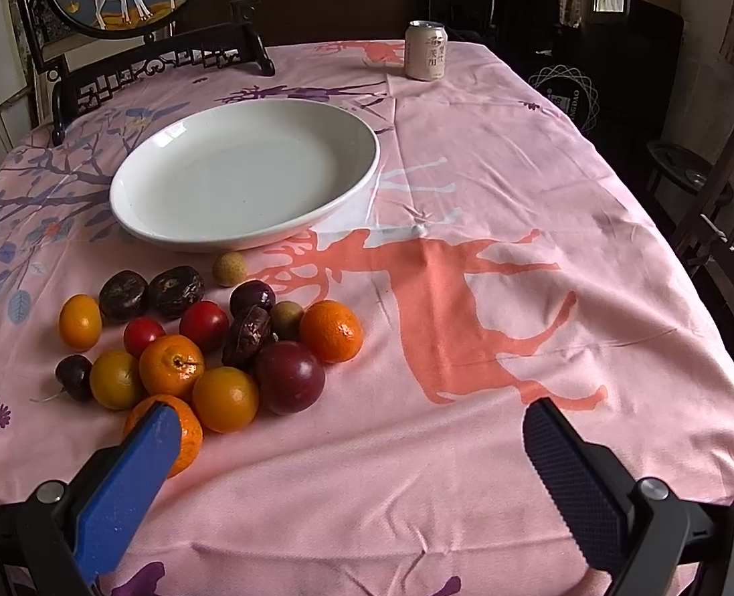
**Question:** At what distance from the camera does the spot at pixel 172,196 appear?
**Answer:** 0.354 m.

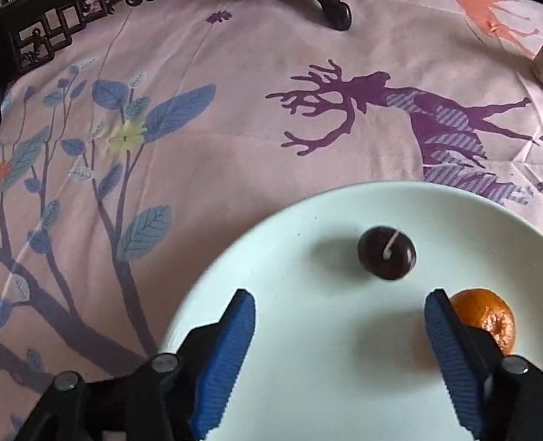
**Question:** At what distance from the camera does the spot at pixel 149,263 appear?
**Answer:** 0.203 m.

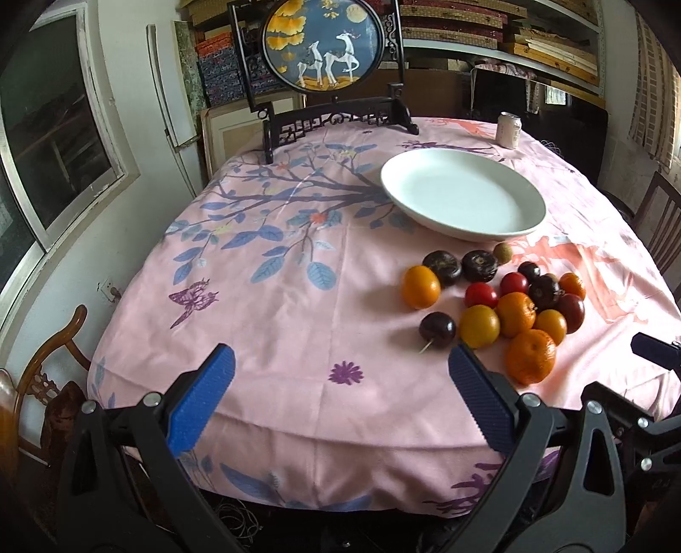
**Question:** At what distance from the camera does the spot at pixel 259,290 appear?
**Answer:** 0.271 m.

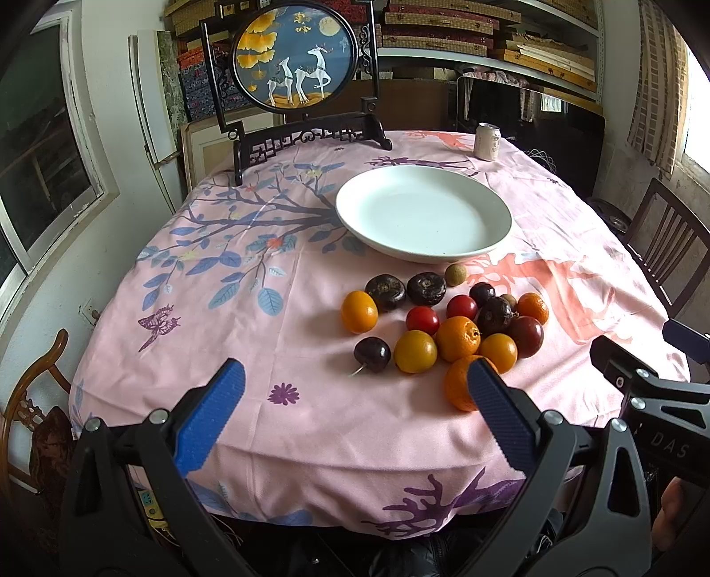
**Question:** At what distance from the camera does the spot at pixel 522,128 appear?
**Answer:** 1.959 m.

